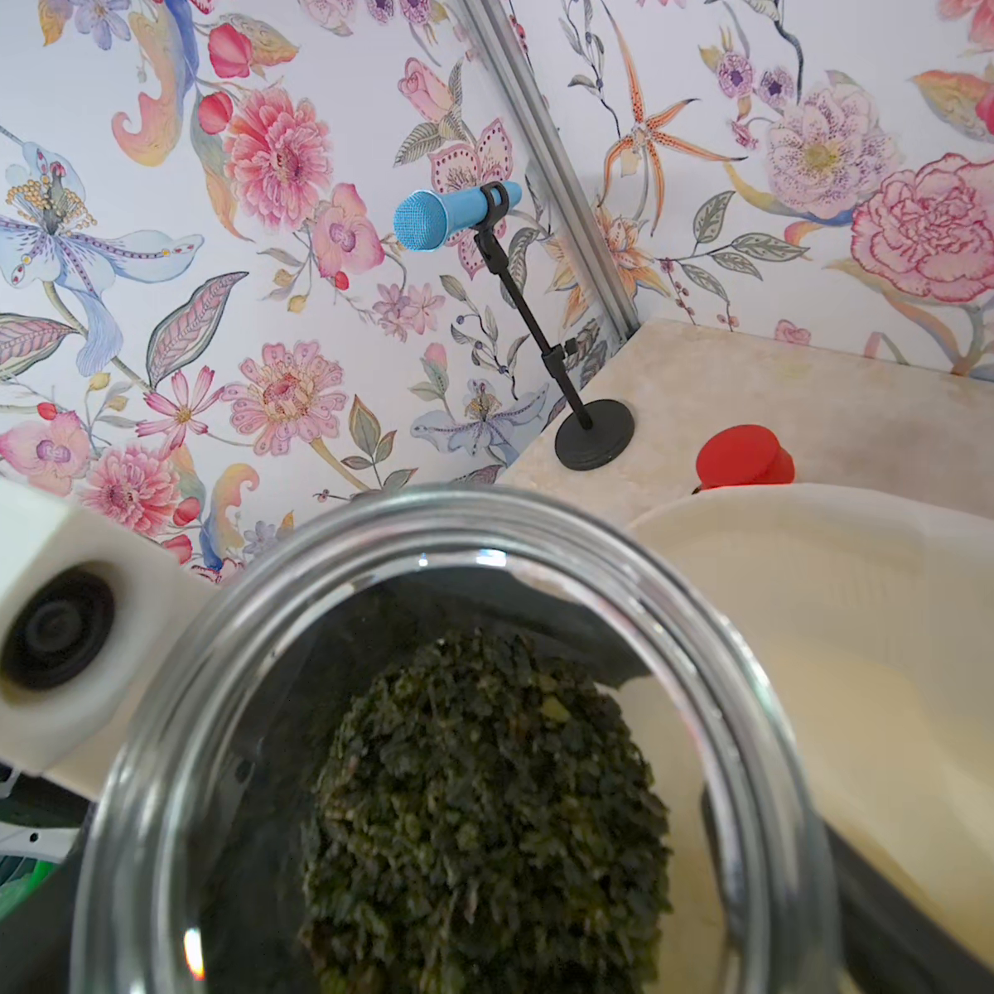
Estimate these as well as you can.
* **gripper tip distance to the red cap seen at <746, 457>:** 0.437 m
